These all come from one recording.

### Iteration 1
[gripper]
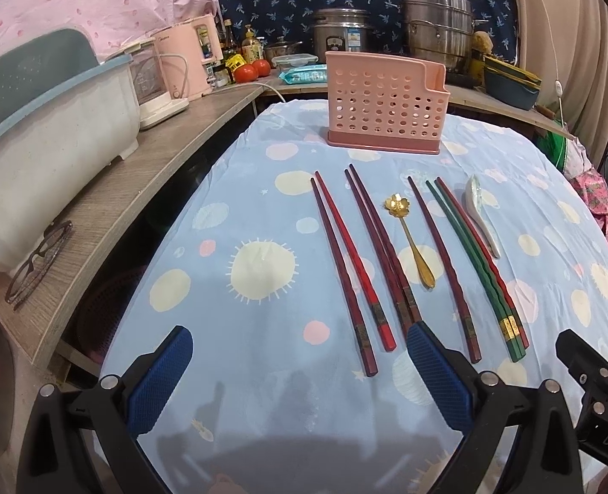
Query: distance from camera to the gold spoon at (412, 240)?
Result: about 9.6in
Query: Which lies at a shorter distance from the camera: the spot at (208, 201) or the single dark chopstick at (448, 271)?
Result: the single dark chopstick at (448, 271)
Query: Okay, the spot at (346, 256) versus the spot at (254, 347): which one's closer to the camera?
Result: the spot at (254, 347)
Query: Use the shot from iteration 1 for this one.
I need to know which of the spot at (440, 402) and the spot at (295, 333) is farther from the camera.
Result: the spot at (295, 333)

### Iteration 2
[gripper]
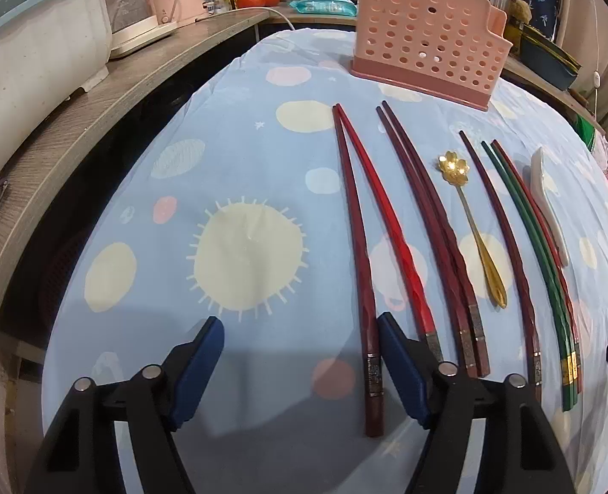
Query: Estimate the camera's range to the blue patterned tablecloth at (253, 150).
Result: about 7.1in
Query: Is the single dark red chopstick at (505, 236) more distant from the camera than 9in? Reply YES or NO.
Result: NO
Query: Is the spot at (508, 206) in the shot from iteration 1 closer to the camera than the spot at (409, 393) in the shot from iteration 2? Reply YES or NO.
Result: NO
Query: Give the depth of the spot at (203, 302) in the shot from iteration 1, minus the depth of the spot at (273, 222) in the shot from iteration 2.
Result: 2.6in

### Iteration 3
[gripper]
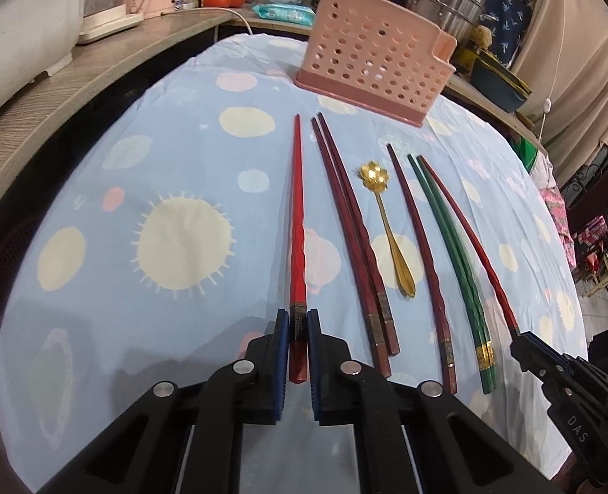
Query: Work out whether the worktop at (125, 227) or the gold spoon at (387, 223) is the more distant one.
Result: the gold spoon

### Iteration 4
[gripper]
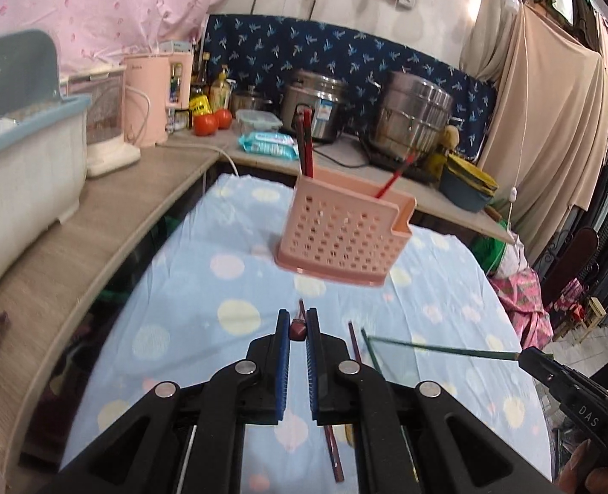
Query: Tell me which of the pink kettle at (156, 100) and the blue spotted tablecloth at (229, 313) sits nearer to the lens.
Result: the blue spotted tablecloth
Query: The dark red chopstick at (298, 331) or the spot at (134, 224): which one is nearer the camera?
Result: the dark red chopstick at (298, 331)
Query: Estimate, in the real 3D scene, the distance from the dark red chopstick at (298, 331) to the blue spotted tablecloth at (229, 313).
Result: about 8.4in
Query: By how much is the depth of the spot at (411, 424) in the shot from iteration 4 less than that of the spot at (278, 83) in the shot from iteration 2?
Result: 6.7in

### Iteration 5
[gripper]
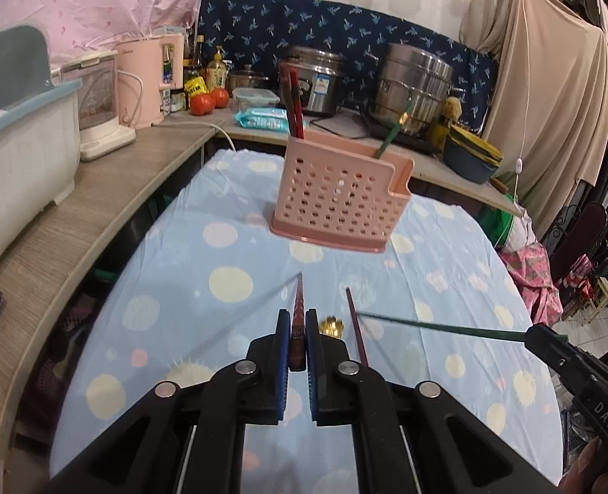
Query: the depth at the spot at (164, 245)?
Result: about 12.5in
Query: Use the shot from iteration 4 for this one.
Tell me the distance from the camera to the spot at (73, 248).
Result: about 9.7in
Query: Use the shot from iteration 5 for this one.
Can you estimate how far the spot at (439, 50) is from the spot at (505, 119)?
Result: about 17.8in
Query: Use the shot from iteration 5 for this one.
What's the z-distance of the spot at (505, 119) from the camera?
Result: about 33.9in
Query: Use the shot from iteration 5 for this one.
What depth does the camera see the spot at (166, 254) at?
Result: about 12.1in
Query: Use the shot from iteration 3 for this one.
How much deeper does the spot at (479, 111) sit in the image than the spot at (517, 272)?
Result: about 15.3in
